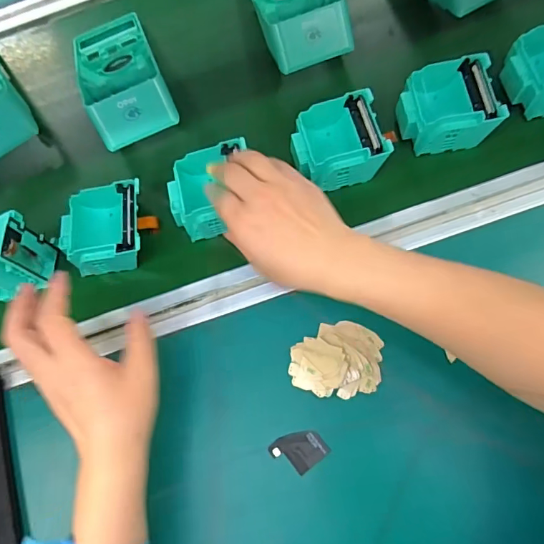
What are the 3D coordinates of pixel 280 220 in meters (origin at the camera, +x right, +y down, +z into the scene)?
(0.006, -0.036, 0.313)

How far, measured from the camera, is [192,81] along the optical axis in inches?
18.95

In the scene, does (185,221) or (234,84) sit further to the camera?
(234,84)

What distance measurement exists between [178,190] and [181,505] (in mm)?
265

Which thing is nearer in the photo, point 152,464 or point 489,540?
point 489,540

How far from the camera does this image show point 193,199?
0.403 meters

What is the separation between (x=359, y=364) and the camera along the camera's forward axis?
0.357 metres

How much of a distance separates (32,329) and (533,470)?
34.8 cm

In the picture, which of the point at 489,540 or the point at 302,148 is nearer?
the point at 489,540

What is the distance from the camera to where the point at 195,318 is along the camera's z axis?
0.385 m

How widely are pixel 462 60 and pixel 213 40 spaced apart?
26.5 centimetres

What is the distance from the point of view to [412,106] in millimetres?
409

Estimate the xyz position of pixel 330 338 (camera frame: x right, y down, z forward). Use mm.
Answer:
(48, 55, 367)

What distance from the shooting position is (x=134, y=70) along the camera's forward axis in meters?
0.478

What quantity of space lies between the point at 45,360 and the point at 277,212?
7.18 inches

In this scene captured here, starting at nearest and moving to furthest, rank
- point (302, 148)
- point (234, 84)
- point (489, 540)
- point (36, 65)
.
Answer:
point (489, 540) < point (302, 148) < point (234, 84) < point (36, 65)

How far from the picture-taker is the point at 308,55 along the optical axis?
0.445 metres

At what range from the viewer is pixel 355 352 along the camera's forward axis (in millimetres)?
360

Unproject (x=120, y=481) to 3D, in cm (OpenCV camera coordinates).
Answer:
(-9.8, 13.5, 29.0)

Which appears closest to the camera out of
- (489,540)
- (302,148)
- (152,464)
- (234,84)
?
(489,540)

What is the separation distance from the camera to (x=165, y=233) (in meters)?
0.432
